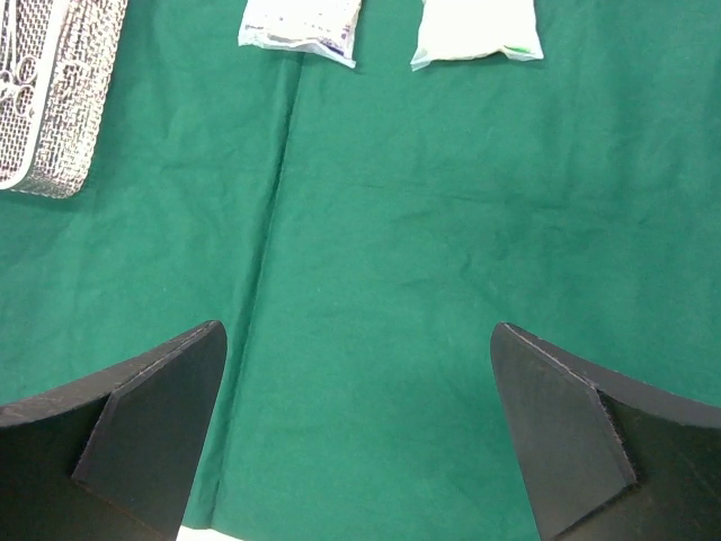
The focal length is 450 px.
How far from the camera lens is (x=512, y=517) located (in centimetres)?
30.7

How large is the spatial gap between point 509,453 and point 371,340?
12.6cm

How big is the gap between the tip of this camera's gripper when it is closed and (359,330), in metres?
0.19

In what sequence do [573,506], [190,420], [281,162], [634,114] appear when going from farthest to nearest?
[281,162], [634,114], [190,420], [573,506]

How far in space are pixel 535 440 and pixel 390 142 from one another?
0.27m

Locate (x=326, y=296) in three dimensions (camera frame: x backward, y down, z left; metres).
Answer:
(-0.348, 0.022, 0.025)

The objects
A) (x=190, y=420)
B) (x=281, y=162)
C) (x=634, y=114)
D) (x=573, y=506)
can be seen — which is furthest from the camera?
(x=281, y=162)

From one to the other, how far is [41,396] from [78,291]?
369 mm

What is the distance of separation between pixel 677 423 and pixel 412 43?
13.58 inches

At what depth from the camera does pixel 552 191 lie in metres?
0.32

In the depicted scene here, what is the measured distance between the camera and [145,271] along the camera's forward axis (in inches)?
15.16

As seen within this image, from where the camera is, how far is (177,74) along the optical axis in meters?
0.39

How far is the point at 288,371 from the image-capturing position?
13.79 inches

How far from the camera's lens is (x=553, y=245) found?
31.3 cm

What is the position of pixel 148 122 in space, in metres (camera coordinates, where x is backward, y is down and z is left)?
(-0.394, -0.131, 0.188)

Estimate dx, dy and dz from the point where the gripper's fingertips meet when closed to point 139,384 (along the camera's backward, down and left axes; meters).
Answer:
(0.057, 0.006, 0.043)

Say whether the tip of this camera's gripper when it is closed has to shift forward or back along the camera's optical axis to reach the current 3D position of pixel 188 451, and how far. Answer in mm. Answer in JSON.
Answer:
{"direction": "back", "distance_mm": 31}

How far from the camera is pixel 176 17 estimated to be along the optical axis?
39.5 centimetres

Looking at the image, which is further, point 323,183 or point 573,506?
point 323,183

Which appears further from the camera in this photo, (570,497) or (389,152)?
(389,152)

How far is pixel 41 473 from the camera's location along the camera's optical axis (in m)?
0.07

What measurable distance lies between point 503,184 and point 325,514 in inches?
11.11

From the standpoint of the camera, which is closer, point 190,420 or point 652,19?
point 190,420

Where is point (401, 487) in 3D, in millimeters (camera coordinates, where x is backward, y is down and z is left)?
(-325, 161, -32)

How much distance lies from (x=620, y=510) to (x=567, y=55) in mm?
331

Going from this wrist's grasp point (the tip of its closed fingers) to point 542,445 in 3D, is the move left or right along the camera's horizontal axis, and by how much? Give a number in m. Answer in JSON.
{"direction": "right", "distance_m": 0.047}

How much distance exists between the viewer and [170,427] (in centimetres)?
10.7
